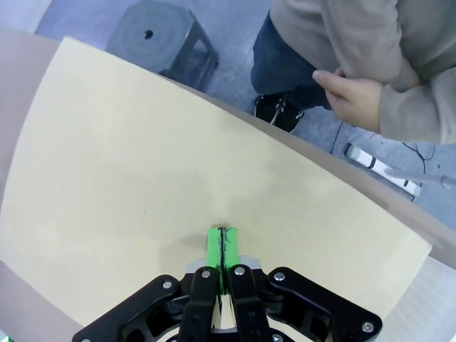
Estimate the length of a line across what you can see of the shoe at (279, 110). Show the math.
Physical size ~ 20.0 cm
Opposite edges: (255, 99), (298, 119)
Size in pixels = sqrt((298 - 255)**2 + (119 - 99)**2) = 47 px
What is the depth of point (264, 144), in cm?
14.5
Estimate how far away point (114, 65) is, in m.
0.14
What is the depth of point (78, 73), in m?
0.14
